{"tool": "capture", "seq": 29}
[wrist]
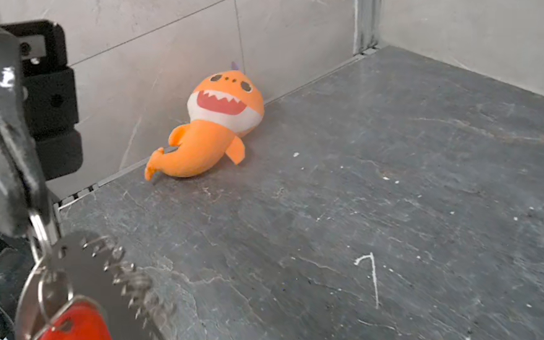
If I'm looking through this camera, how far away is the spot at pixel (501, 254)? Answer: Roughly 0.528 m.
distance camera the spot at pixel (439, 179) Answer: Roughly 0.618 m.
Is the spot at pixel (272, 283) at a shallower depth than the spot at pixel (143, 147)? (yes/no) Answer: Yes.
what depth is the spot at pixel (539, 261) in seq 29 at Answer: Roughly 0.519 m.
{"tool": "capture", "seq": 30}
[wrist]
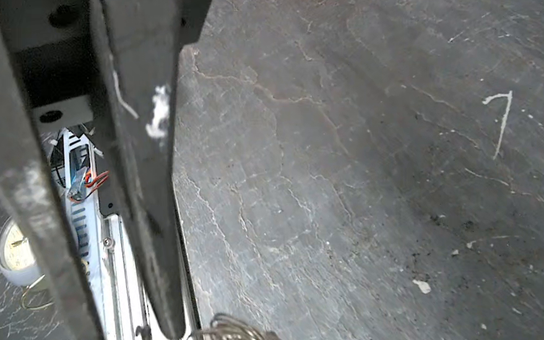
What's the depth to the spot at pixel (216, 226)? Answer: Roughly 0.435 m.
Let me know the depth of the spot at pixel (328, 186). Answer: Roughly 0.442 m.
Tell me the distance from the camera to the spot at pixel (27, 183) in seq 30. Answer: Roughly 0.080 m.
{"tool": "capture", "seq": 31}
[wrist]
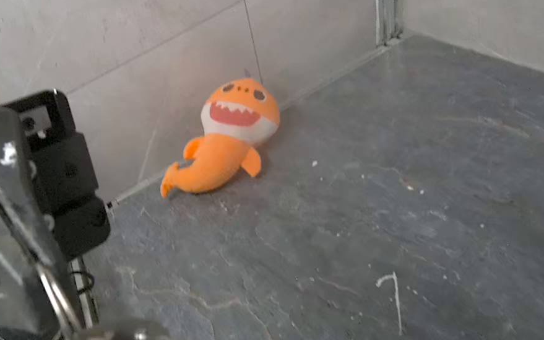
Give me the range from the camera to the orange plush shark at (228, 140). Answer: Roughly 0.654 m.
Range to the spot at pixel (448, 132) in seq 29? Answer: Roughly 0.690 m.
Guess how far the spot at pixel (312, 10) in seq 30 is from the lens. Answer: Roughly 0.544 m.
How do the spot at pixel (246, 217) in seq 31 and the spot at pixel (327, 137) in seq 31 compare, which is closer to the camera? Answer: The spot at pixel (246, 217) in seq 31.
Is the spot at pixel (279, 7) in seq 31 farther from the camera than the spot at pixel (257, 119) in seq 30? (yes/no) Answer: Yes.
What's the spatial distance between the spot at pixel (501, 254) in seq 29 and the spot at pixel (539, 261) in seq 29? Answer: Roughly 0.030 m.
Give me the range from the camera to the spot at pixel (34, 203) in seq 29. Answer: Roughly 0.105 m.
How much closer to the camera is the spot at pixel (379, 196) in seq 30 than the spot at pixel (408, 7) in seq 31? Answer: 0.462 m.
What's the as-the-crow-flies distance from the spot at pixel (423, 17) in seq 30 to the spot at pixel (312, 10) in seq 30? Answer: Roughly 0.118 m.
